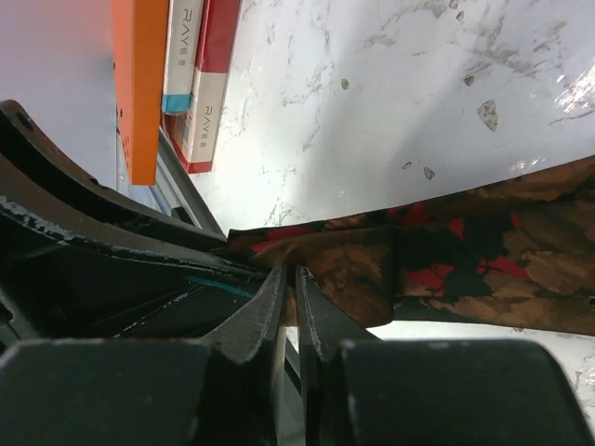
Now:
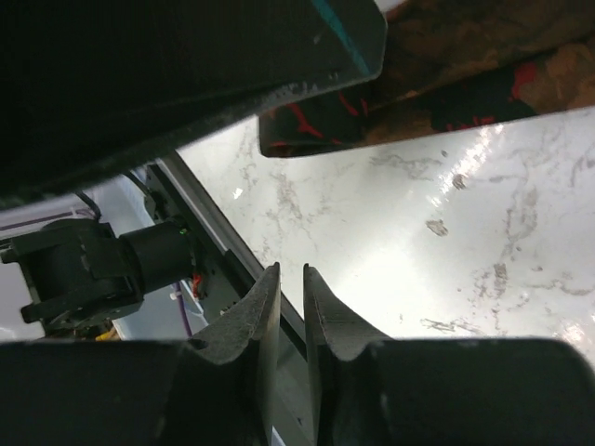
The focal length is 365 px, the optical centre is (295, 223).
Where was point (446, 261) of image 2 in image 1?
hidden
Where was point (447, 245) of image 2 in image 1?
hidden
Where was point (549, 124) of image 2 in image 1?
out of view
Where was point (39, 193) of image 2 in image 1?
on the gripper
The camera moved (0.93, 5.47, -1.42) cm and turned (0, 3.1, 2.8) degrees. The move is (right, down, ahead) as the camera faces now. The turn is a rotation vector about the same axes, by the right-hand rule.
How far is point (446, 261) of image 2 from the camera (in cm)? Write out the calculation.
In image 1: hidden, so can't triangulate
Depth ≈ 17.8 cm
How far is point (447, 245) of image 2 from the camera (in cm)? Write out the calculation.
In image 1: hidden, so can't triangulate
Depth ≈ 17.5 cm
